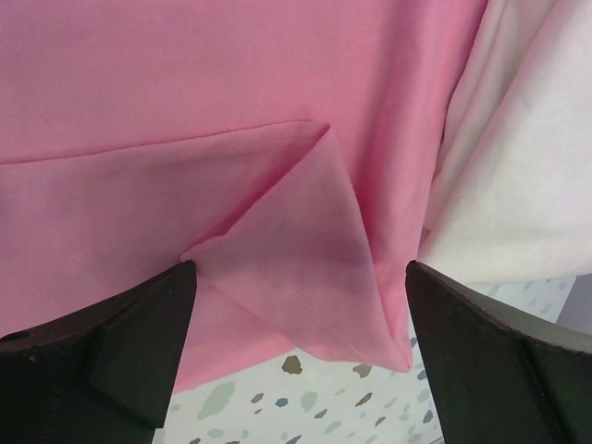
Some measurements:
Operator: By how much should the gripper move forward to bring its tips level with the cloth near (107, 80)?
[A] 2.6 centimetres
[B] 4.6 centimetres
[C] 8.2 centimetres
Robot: A
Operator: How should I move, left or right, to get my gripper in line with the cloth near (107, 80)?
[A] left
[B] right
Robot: A
